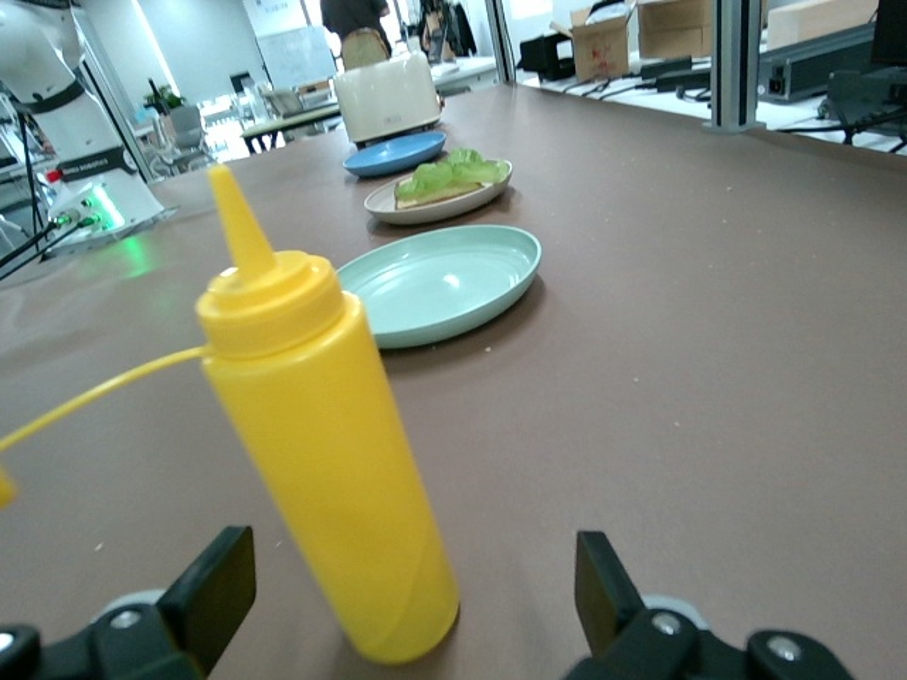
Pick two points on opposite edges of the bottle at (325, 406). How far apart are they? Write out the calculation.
Real span ~ 4.4 cm
Edges: (247, 449), (384, 375)
Span in pixels = sqrt((384 - 247)**2 + (449 - 375)**2) = 156 px
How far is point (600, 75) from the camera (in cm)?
140.5
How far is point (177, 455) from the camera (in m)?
0.357
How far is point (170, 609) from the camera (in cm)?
11.3
